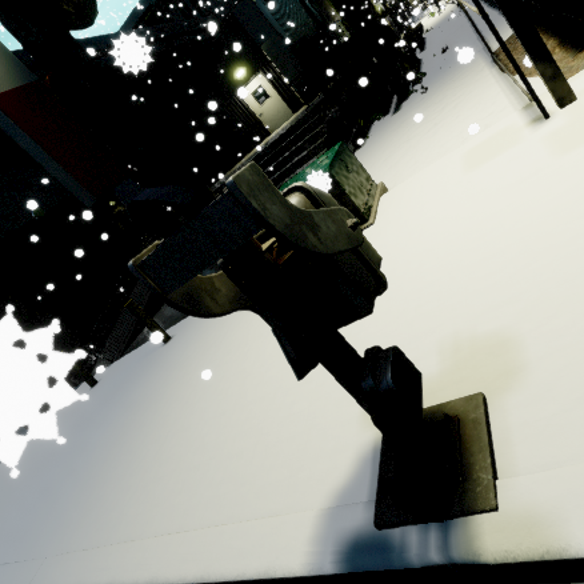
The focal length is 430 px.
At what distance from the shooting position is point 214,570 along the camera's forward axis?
10.2 ft

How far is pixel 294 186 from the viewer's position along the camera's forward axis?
2.10 m

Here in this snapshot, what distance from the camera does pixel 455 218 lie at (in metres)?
4.49

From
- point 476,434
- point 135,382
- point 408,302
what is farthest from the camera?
point 135,382

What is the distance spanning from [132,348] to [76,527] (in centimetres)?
659

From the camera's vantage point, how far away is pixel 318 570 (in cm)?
258

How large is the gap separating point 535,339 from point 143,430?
528 cm

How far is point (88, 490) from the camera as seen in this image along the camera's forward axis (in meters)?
5.95

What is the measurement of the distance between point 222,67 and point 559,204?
62.0 feet

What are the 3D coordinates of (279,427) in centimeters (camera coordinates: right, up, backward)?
(-12, -117, -390)

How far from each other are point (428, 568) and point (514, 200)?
314 cm

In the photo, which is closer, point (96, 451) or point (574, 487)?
point (574, 487)

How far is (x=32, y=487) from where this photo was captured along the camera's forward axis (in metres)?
7.90

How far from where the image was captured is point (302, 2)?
22831 mm

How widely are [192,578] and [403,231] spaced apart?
3.95 metres

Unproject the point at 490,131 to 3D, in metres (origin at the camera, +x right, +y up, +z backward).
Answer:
(2.69, 2.21, -5.66)

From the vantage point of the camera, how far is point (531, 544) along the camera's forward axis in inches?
76.2

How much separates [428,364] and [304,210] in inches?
72.6

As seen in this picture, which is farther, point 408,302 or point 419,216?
point 419,216

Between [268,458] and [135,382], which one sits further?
[135,382]

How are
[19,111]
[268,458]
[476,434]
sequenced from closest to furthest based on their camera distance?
[19,111]
[476,434]
[268,458]

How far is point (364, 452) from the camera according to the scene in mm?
2986

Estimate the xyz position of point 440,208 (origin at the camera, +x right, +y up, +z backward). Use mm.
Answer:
(1719, 989, -4900)
